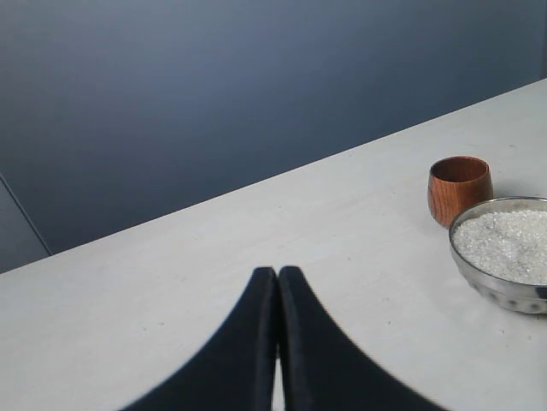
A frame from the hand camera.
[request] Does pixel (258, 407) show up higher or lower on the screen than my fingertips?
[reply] Lower.
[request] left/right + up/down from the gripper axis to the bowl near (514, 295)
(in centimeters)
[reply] Right 21.6 centimeters; down 15.4 centimeters.
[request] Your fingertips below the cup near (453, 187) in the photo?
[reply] Yes.
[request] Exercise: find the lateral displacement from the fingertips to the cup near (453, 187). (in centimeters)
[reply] Right 21.7 centimeters.
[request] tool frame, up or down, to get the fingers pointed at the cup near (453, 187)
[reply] Down.
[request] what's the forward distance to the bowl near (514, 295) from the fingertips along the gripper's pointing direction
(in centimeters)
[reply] 22.3 centimeters.
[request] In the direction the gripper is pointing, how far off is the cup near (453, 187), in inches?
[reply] 14.8 inches.
